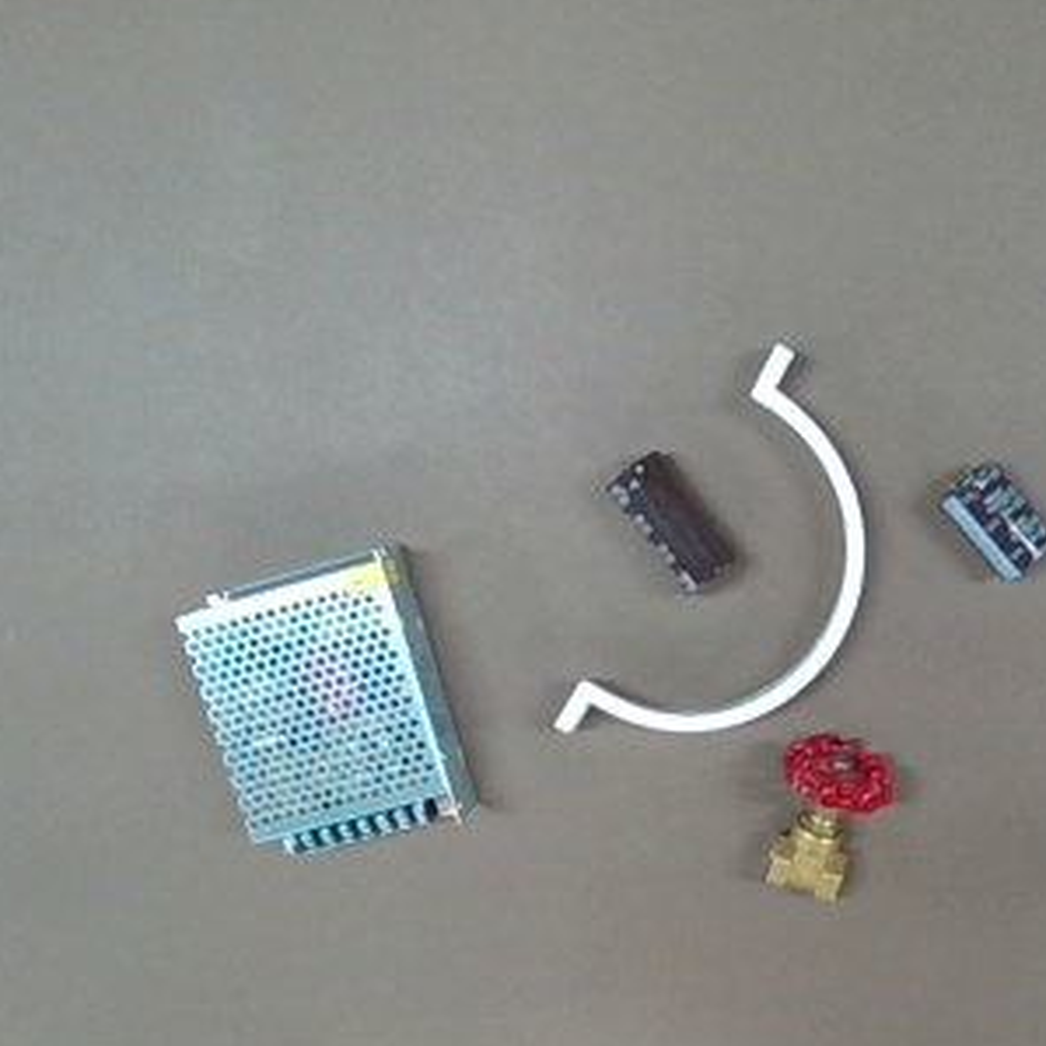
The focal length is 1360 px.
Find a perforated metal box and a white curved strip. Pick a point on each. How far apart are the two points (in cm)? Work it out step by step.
Perforated metal box: at (320, 676), depth ≈ 61.1 cm
White curved strip: at (767, 397), depth ≈ 59.0 cm
Difference across the image ≈ 23.5 cm
Depth difference = 61.1 − 59.0 = 2.1 cm
Straight-line distance = √(difference across the image² + depth difference²) = √(23.5² + 2.1²) = 23.6 cm
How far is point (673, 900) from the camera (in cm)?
65.9
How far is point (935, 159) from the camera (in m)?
0.589
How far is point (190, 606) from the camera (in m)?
0.645
